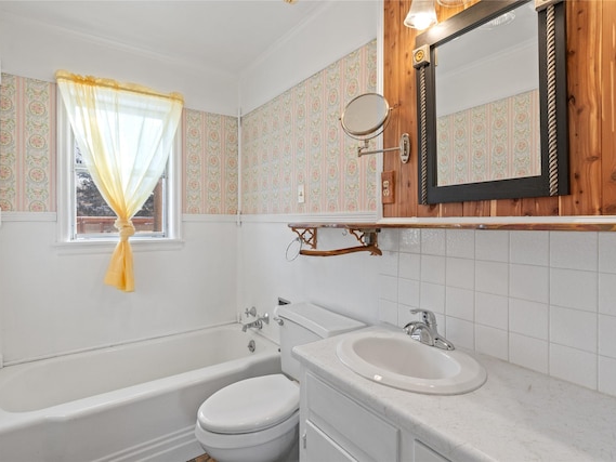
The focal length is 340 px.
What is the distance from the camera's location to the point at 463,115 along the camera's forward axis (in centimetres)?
122

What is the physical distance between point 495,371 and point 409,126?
935 mm

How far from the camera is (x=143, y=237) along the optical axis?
101 inches

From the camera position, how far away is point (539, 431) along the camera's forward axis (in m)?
0.78

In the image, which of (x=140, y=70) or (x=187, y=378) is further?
(x=140, y=70)

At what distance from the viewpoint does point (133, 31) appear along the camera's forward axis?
2.23m

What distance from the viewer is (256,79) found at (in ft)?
8.77

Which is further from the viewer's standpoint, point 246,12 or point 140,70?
point 140,70

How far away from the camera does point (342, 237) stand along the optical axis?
1.86 m

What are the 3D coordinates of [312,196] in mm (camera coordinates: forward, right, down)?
(2094, 27, -212)

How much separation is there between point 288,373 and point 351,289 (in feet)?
1.98

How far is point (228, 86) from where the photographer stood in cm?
285

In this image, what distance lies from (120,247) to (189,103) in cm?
122

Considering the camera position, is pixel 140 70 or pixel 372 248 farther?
pixel 140 70

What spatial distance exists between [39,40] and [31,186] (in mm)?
918

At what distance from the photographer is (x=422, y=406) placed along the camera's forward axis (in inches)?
34.3

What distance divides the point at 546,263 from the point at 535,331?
221 millimetres

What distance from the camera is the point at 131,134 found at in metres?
2.42

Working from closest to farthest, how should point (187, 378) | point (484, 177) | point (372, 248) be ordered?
1. point (484, 177)
2. point (372, 248)
3. point (187, 378)

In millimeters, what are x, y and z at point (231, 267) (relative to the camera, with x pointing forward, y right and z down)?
(2888, -649, 312)

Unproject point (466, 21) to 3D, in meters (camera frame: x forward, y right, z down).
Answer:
(1.18, 0.55, -0.73)

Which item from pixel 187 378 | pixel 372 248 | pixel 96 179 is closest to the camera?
pixel 372 248

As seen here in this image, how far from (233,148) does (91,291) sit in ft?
4.93
